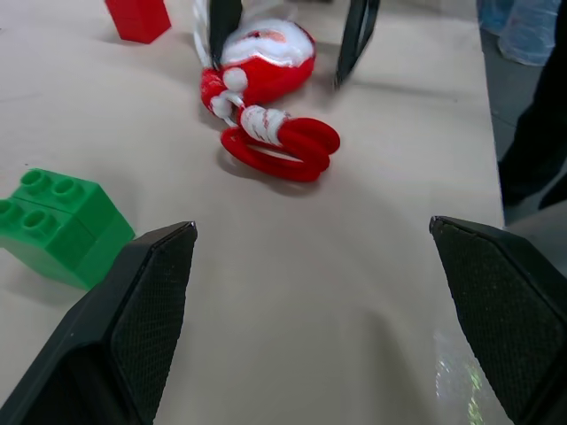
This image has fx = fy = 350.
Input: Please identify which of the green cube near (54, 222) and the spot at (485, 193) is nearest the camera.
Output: green cube near (54, 222)
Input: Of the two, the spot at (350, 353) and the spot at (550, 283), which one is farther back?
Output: spot at (350, 353)
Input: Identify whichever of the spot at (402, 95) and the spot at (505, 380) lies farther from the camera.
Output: spot at (402, 95)
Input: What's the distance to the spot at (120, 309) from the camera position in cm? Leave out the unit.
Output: 6
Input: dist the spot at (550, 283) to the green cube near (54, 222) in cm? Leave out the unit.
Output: 14
